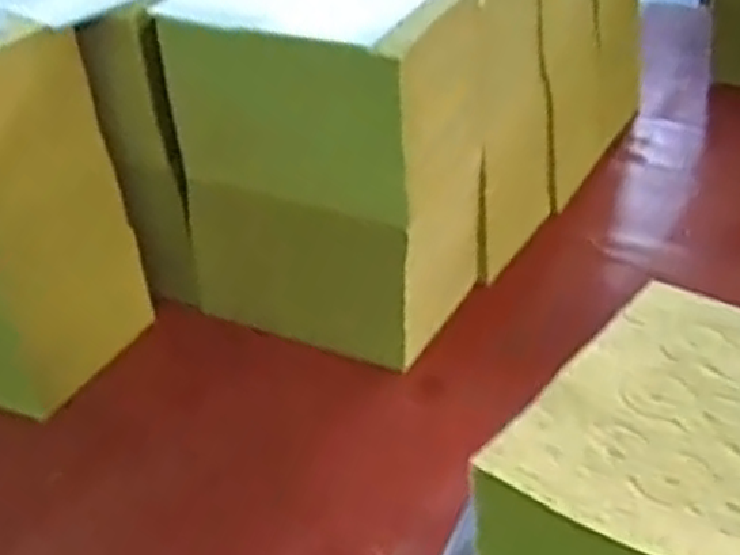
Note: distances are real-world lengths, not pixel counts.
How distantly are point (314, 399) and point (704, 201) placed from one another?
1.369ft

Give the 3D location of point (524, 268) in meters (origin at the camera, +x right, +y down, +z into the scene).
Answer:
(0.115, -0.007, 0.775)

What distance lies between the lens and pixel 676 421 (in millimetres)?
303

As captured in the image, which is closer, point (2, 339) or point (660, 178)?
point (2, 339)

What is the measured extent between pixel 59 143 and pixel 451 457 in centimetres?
29.0

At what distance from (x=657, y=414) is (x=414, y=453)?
12.23 inches

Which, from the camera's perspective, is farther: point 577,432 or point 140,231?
point 140,231

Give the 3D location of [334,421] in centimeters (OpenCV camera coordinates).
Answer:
(-2.1, 8.8, 64.3)

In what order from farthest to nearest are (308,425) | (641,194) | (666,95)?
1. (666,95)
2. (641,194)
3. (308,425)

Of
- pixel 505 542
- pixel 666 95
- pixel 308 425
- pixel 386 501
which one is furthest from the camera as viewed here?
pixel 666 95

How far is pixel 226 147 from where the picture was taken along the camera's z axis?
2.068ft

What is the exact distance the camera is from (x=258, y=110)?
1.965 ft

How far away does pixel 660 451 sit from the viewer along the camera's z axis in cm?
29.2

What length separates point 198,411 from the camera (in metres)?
0.653

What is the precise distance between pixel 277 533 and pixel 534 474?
0.309 meters

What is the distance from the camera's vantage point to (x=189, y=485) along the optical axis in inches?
23.67

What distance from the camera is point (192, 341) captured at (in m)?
0.696

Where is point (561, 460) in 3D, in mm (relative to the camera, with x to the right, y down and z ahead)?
(52, 50, 286)

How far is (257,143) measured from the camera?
24.23 inches

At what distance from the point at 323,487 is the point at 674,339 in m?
0.305

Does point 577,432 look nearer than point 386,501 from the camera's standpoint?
Yes

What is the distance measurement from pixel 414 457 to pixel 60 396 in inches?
8.55

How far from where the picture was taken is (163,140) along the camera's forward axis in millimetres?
649
